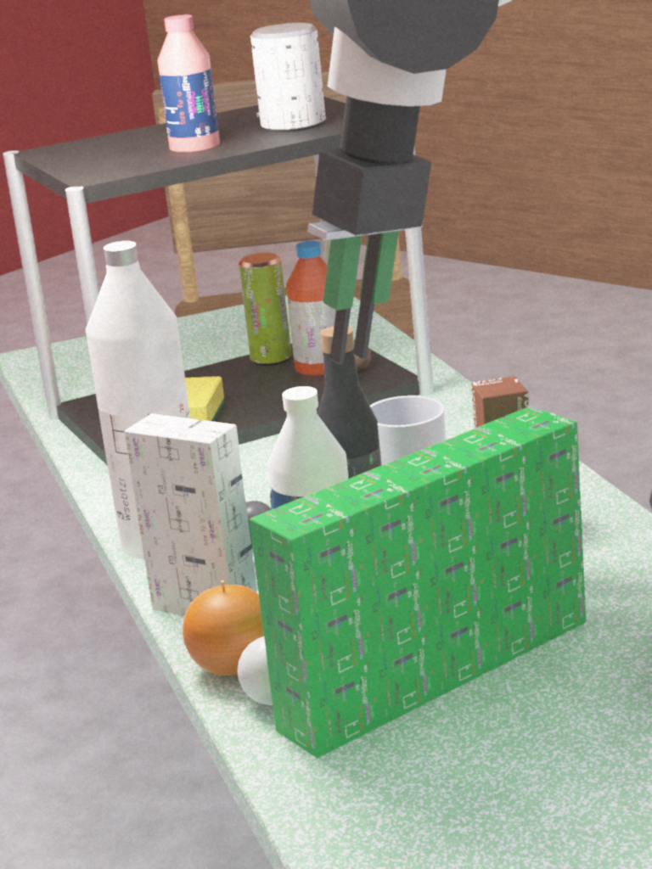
1. Guess how far the can @ (265, 309) is from the lens. Give it in meters. Roughly is fine. Just the number.
2.1
2. The bottle @ (308, 308) is it farther from camera than the box @ (189, 508)?
yes
3. Give the depth of the spot at (103, 567) relative to the camera. Give it in meters. Roughly is fine. Just the number.
3.2
4. Which object lies further away from the lens, the spot at (598, 514) or the spot at (310, 597)?
spot at (598, 514)
5. Quick one: the spot at (408, 780) or the spot at (204, 580), which is farther out from the camera?
spot at (204, 580)
6. The spot at (347, 686) and the spot at (289, 260): which of them is farther from the lens?
spot at (289, 260)
